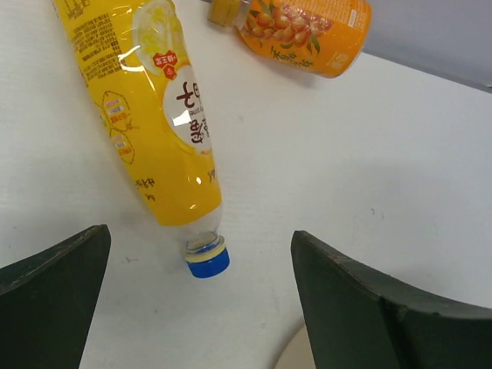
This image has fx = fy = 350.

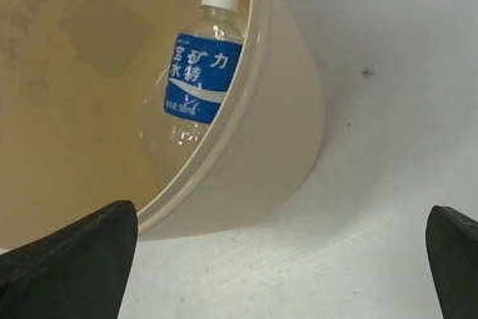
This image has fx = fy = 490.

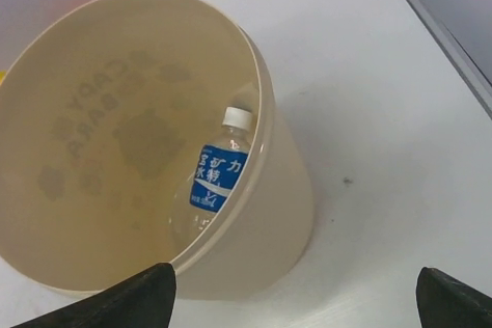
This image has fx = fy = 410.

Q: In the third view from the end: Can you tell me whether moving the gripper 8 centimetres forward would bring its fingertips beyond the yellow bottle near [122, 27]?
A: No
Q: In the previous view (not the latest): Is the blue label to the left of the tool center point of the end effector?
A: Yes
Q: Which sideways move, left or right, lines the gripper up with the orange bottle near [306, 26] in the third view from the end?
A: Right
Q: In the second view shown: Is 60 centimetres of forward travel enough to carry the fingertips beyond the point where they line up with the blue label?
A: Yes
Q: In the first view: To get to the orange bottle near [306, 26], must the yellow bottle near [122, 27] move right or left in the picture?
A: Right
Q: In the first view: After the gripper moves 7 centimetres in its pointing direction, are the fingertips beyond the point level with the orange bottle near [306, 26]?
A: No
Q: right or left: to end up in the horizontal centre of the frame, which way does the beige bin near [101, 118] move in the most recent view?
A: Right
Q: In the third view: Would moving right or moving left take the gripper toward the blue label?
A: Left
